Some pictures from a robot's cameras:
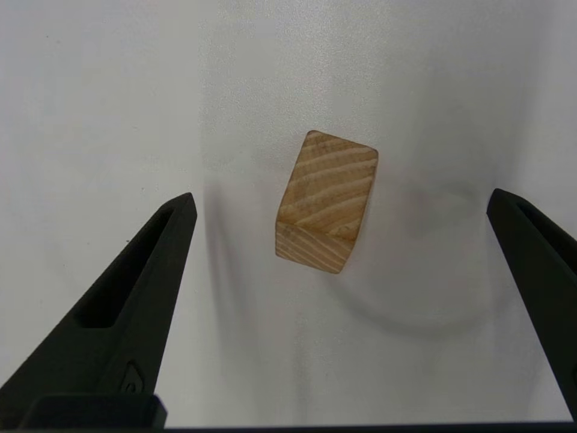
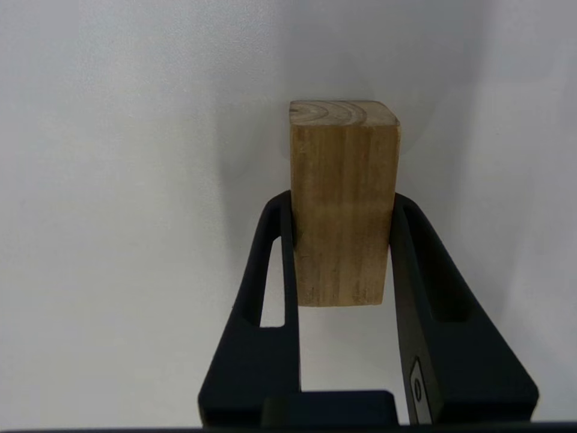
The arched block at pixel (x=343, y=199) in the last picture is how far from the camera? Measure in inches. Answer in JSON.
{"result_in": 4.1}

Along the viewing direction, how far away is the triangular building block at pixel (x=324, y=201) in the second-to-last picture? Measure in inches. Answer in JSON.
{"result_in": 4.7}

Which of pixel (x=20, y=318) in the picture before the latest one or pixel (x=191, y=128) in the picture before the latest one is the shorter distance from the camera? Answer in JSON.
{"result": "pixel (x=191, y=128) in the picture before the latest one"}

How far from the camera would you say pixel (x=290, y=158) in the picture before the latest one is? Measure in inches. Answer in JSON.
{"result_in": 5.3}

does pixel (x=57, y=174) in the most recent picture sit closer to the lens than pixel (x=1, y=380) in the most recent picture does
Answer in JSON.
{"result": true}

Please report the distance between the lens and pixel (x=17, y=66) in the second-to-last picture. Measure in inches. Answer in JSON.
{"result_in": 5.7}

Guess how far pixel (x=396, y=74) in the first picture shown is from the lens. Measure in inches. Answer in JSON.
{"result_in": 4.7}

